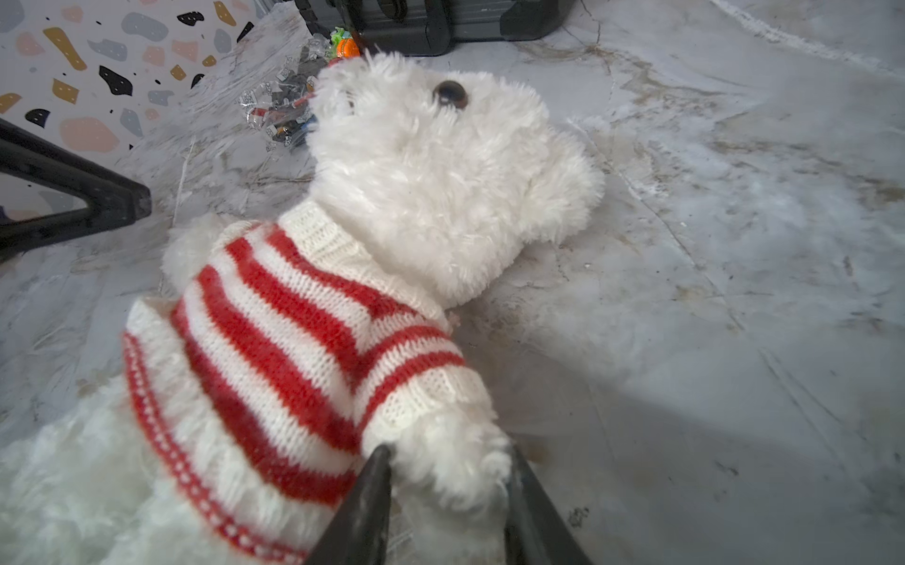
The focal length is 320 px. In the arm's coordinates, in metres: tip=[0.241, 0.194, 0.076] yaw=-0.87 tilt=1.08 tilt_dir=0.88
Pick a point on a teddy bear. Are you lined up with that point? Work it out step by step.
Teddy bear: pixel (300, 361)
Going straight down, the gripper lands at: (441, 460)
Gap right in the picture ≈ -0.042 m
Gap up in the picture ≈ 0.026 m
Picture right, in the arm's axes = (cos(yaw), sin(yaw)) = (cos(-0.87), sin(-0.87)) = (0.645, -0.764)
Picture up, in the arm's axes = (-sin(yaw), cos(yaw)) = (0.764, 0.645)
Move = gap right × picture right + gap up × picture up = -0.042 × (0.645, -0.764) + 0.026 × (0.764, 0.645) = (-0.007, 0.049) m
Goal = tip + move = (0.241, 0.194) + (-0.007, 0.049) = (0.234, 0.243) m
Length of the move = √((-0.007)² + 0.049²) = 0.049 m
Lined up (within 0.02 m)? 0.049 ≥ 0.02, so no
